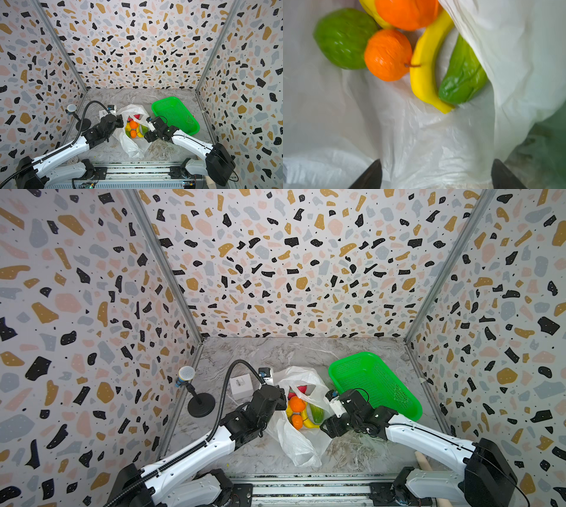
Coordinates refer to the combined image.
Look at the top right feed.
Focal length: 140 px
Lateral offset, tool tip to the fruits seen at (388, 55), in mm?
left 50 mm
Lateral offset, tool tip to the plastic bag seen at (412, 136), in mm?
left 30 mm
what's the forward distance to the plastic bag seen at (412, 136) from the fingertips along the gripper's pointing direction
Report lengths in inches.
3.0 in
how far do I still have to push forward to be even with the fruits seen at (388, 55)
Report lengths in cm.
8.9 cm
